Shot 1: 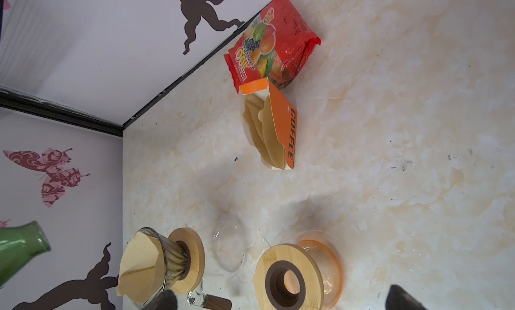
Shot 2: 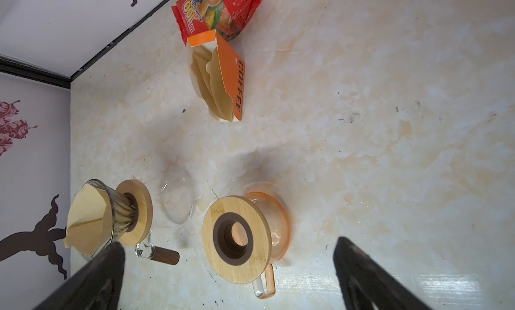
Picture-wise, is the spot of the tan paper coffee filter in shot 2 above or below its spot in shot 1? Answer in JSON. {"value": "above"}
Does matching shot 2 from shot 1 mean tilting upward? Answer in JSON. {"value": "no"}
